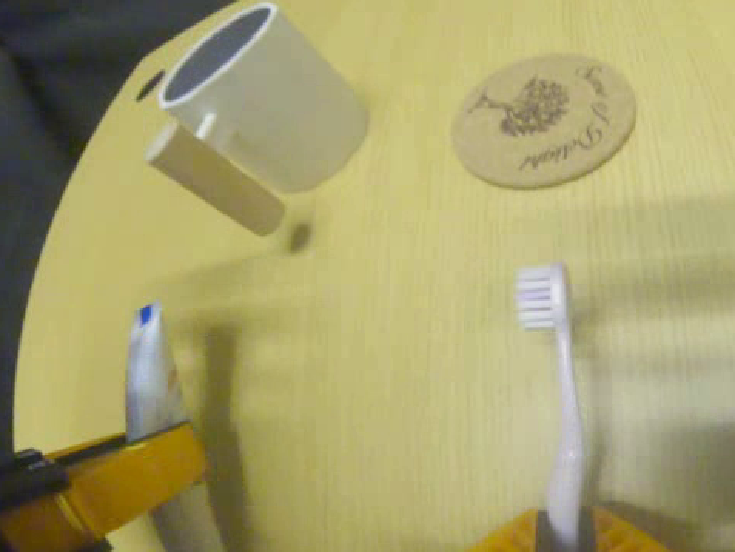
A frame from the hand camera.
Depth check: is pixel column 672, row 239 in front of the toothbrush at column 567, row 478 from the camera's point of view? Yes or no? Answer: No.
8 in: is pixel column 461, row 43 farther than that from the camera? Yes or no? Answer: Yes.
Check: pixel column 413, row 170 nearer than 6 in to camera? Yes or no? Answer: No.
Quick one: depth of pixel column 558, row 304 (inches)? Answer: 5.6 in.
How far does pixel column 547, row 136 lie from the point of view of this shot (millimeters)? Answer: 206 mm.
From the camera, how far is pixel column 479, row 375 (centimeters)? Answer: 18.2 cm.
